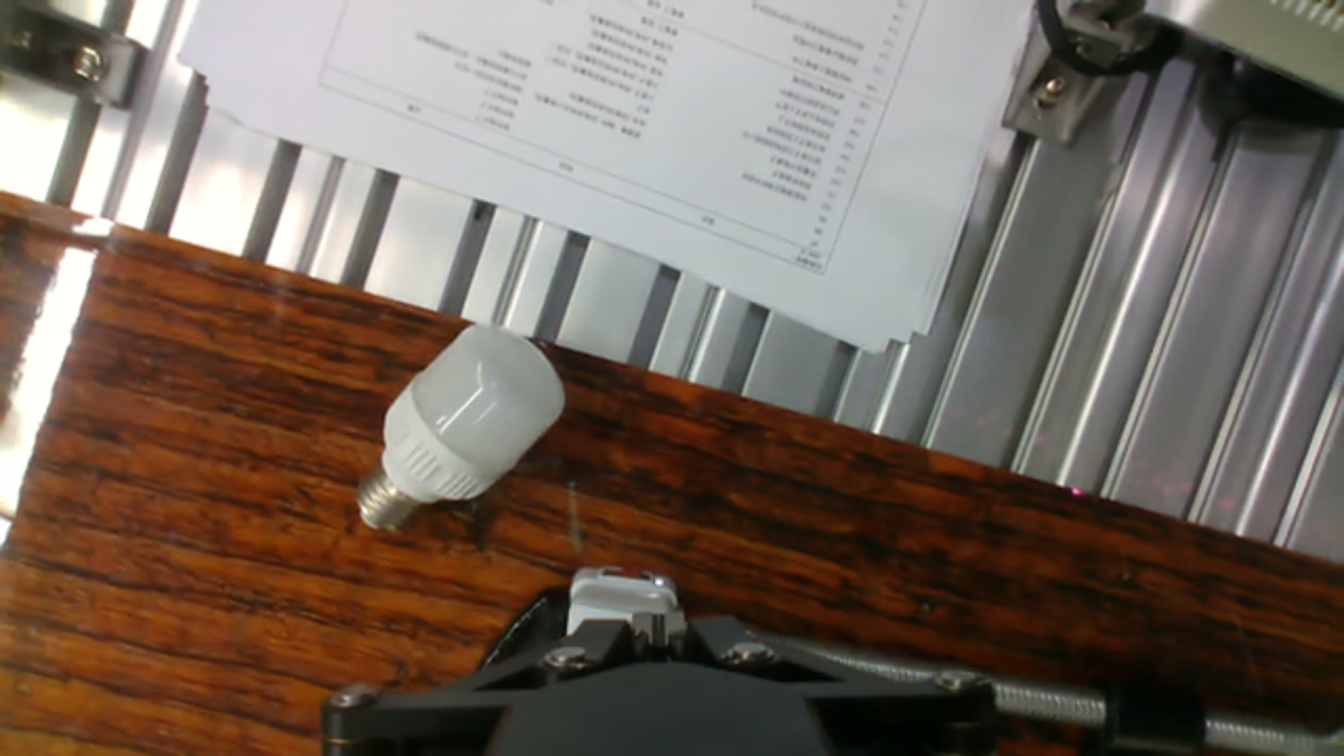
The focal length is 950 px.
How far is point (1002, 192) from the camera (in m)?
0.387
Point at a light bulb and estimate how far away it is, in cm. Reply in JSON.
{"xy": [473, 410], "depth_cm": 33.3}
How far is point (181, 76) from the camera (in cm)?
37.4
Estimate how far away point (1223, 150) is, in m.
0.389
